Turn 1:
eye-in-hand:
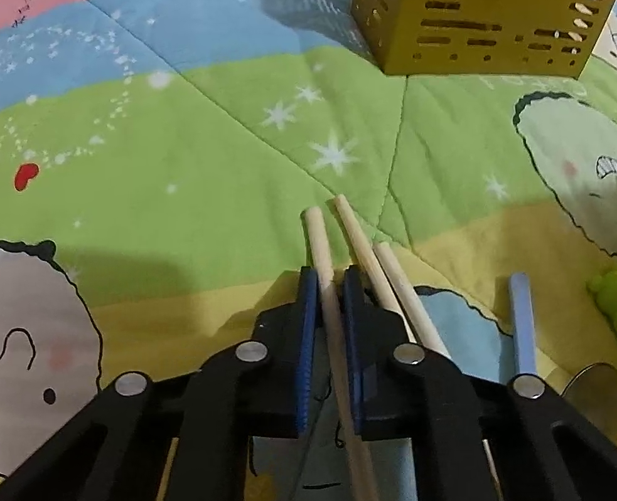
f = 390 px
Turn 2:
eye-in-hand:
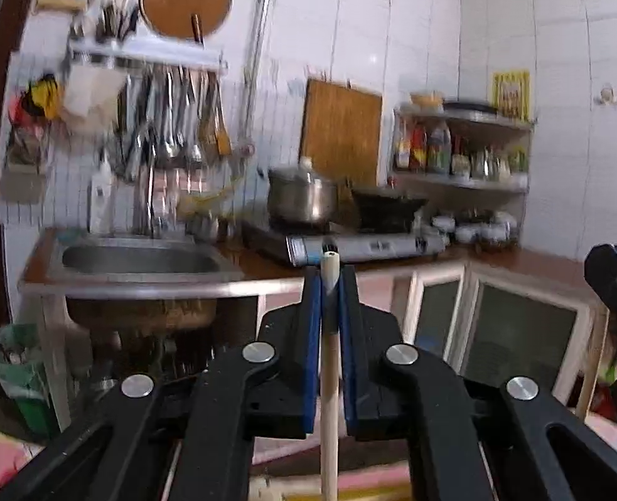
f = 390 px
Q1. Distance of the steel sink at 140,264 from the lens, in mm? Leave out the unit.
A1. 990

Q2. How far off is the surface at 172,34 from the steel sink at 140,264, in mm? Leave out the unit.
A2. 835

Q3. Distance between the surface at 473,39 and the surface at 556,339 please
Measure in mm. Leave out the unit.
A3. 1767

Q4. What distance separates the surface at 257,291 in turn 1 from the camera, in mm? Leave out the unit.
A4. 126

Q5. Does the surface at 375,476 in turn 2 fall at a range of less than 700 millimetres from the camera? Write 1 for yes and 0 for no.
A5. 1

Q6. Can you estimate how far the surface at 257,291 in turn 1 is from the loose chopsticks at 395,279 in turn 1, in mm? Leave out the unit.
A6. 45

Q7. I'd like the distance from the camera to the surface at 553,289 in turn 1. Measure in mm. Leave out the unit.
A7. 127

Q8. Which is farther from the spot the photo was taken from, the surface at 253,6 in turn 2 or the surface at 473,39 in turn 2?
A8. surface at 473,39 in turn 2

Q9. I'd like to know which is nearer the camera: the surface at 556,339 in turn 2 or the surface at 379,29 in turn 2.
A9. surface at 556,339 in turn 2

